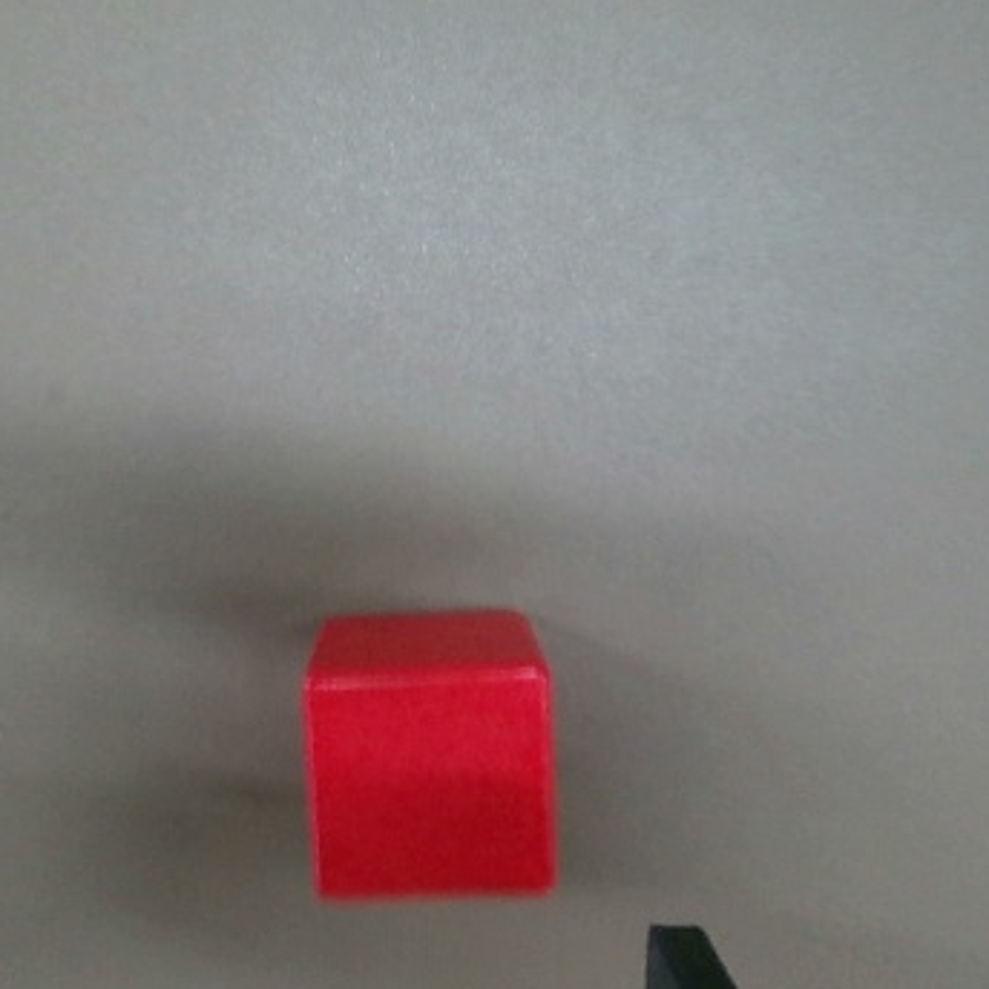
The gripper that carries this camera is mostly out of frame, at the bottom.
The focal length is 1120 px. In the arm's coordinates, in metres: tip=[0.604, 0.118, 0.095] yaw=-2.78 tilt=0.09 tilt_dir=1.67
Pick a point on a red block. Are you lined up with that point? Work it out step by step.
Red block: at (435, 754)
Spot straight below the gripper: (346, 792)
Offset right in the picture ≈ 0.018 m
Offset up in the picture ≈ 0.008 m
Picture right, in the arm's axes = (cos(yaw), sin(yaw)) = (cos(-2.78), sin(-2.78)) = (-0.935, -0.354)
Picture up, in the arm's axes = (-sin(yaw), cos(yaw)) = (0.354, -0.935)
Move = offset right × picture right + offset up × picture up = 0.018 × (-0.935, -0.354) + 0.008 × (0.354, -0.935) = (-0.014, -0.014) m
Target = tip + move = (0.604, 0.118) + (-0.014, -0.014) = (0.590, 0.104) m
Length of the move = √((-0.014)² + (-0.014)²) = 0.01980 m
Lined up (within 0.02 m)? 0.01980 < 0.02, so yes
